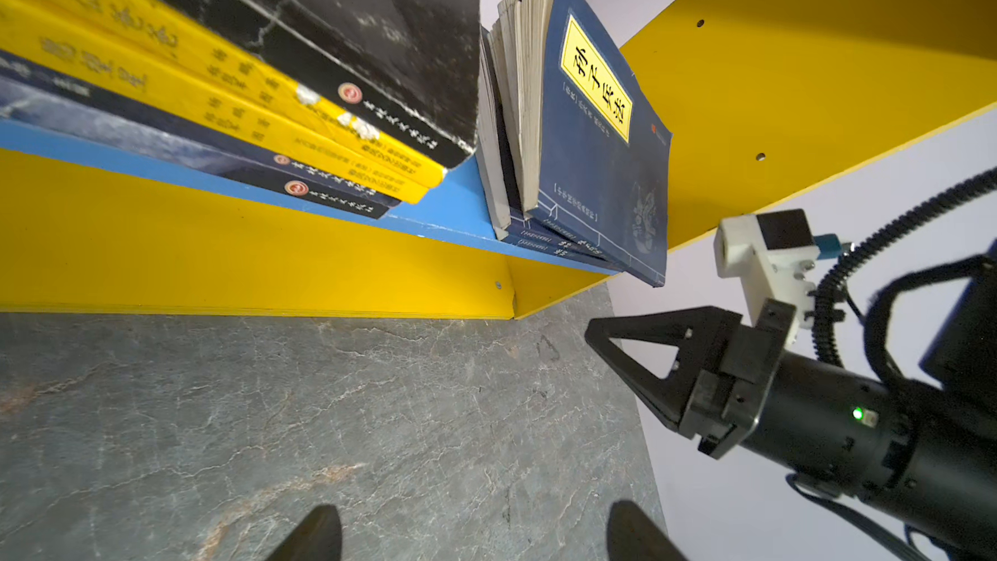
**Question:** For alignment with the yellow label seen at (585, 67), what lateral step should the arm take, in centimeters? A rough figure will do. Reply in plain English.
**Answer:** Laterally, the yellow label seen at (585, 67) lies away from the gripper tips by 8 centimeters right.

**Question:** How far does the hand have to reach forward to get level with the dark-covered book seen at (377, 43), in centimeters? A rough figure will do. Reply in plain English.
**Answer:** Counting only the direction the gripper points, the dark-covered book seen at (377, 43) is ahead of the jaw tips by 6 centimeters.

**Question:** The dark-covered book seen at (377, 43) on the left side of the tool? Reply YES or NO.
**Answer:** YES.

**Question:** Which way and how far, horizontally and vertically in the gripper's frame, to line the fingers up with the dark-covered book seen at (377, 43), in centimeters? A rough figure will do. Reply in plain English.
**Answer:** The in-plane displacement from the gripper axis to the dark-covered book seen at (377, 43) amounts to 2 centimeters left and 10 centimeters up.

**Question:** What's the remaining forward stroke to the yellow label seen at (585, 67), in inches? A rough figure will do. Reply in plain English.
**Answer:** Looking down the gripper's axis, the fingertips are behind the yellow label seen at (585, 67) by 9 inches.

